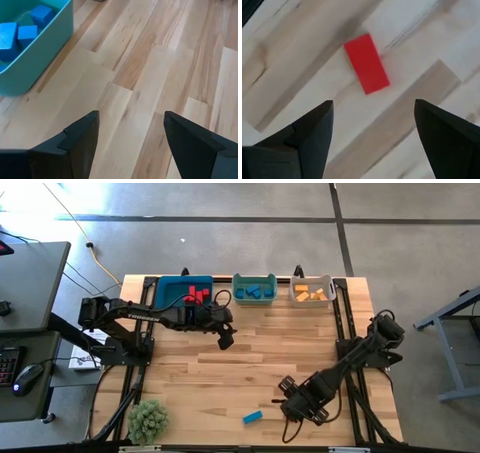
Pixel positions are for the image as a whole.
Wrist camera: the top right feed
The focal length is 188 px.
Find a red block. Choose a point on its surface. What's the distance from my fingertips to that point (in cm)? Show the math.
Where the fingertips would meet: at (376, 107), depth ~ 10.9 cm
Red block: at (366, 63), depth ~ 20.2 cm
Ahead = object depth - fingertip depth = 20.2 - 10.9 = 9.3 cm
Right of the fingertips ~ -0.2 cm
Down from the fingertips ~ -3.1 cm
Distance = sqrt(ahead**2 + right**2 + down**2) = sqrt(9.3**2 + (-0.2)**2 + (-3.1)**2) = 9.8 cm
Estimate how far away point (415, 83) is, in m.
0.217
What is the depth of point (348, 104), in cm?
22.4
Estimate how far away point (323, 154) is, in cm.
8.5
